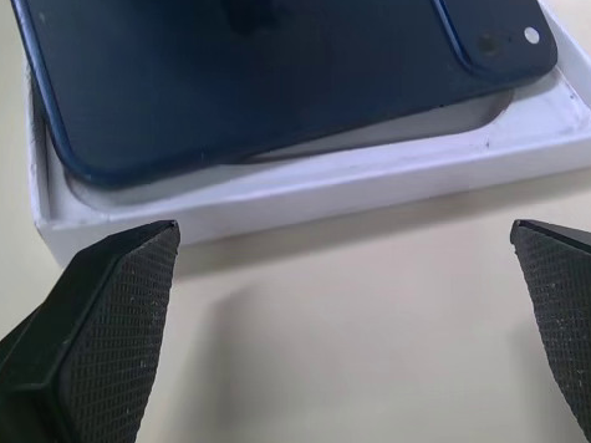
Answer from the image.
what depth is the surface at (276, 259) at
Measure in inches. 5.2 inches or so.
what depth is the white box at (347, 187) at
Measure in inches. 5.0 inches or so.
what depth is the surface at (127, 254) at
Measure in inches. 3.0 inches or so.
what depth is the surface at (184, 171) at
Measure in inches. 4.7 inches or so.
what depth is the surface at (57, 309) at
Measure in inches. 2.5 inches or so.
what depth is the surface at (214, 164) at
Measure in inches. 4.8 inches or so.
